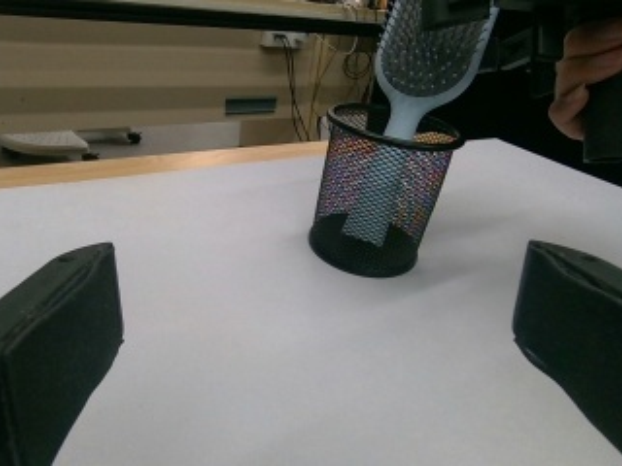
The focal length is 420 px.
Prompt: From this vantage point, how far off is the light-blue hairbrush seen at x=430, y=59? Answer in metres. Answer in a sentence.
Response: The camera is separated from the light-blue hairbrush seen at x=430, y=59 by 0.293 m.

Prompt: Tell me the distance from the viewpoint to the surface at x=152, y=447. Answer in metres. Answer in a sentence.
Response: From where the picture was taken, the surface at x=152, y=447 is about 0.165 m away.

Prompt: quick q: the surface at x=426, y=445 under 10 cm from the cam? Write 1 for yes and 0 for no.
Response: 0

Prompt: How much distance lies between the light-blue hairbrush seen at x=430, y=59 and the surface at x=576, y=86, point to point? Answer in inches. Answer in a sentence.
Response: The distance separating the light-blue hairbrush seen at x=430, y=59 and the surface at x=576, y=86 is roughly 3.6 in.

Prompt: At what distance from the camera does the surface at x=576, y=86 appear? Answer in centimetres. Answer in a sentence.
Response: The distance from the camera to the surface at x=576, y=86 is 28.4 cm.

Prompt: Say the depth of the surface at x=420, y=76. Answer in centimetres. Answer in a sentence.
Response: From the lens, the surface at x=420, y=76 is about 29.3 cm away.

